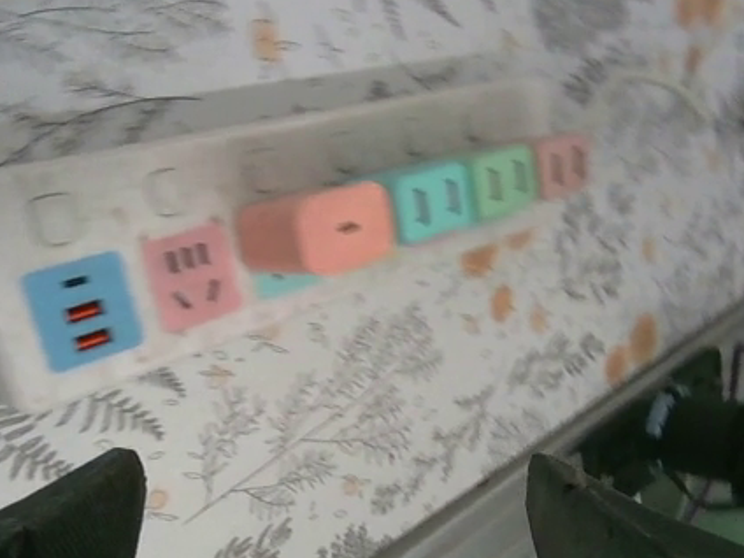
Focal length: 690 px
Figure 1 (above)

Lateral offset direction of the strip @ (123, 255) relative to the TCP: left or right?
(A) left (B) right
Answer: A
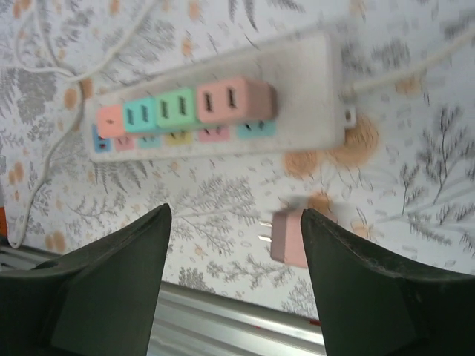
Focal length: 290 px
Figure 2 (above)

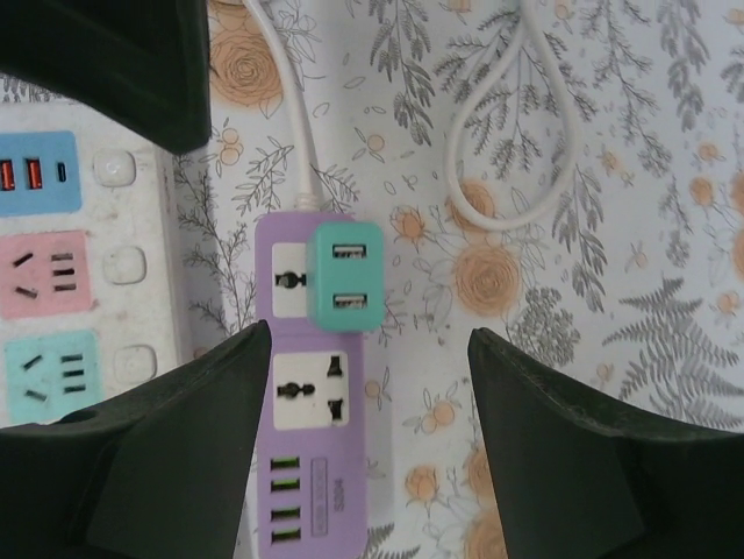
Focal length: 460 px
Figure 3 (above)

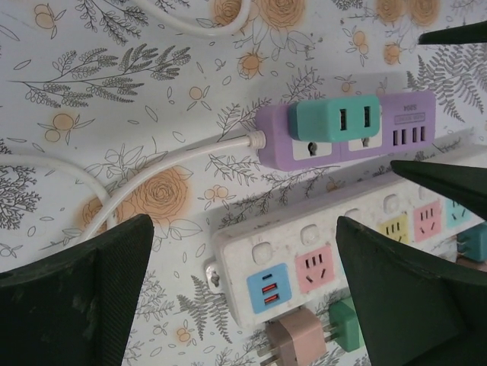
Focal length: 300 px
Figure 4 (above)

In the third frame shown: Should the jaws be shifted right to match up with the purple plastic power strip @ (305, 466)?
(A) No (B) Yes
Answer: A
